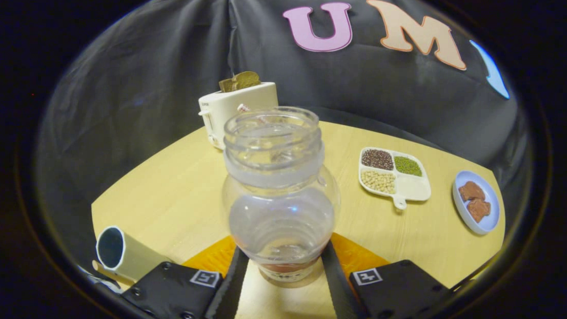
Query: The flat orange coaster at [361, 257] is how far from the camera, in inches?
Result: ~3.4 inches
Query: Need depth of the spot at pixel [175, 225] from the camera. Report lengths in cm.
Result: ~23.8 centimetres
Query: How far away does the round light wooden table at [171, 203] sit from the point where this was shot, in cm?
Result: ~28.8 centimetres
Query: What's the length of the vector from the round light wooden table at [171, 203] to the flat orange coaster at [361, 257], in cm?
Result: ~35.7 centimetres
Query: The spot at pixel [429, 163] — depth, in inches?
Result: ~11.8 inches
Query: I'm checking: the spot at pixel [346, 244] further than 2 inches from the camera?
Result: yes
